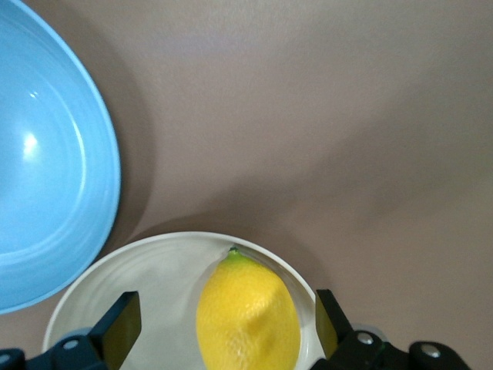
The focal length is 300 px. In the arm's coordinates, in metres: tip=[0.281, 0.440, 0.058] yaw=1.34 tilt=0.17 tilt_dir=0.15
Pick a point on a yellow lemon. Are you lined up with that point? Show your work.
Yellow lemon: at (247, 316)
Spot straight below the gripper: (228, 293)
Gap right in the image ~ 0.009 m
Gap up in the image ~ -0.009 m
Image right, in the arm's axes = (cos(yaw), sin(yaw)) = (cos(1.34), sin(1.34)) = (0.229, 0.973)
Image up, in the arm's axes = (-sin(yaw), cos(yaw)) = (-0.973, 0.229)
Move = gap right * image right + gap up * image up = 0.009 * (0.229, 0.973) + (-0.009) * (-0.973, 0.229) = (0.011, 0.007) m
Goal = tip + move = (0.281, 0.440) + (0.011, 0.007) = (0.292, 0.447) m
Distance to move = sqrt(0.011**2 + 0.007**2) = 0.013 m
Lined up (within 0.02 m)? 0.013 < 0.02, so yes
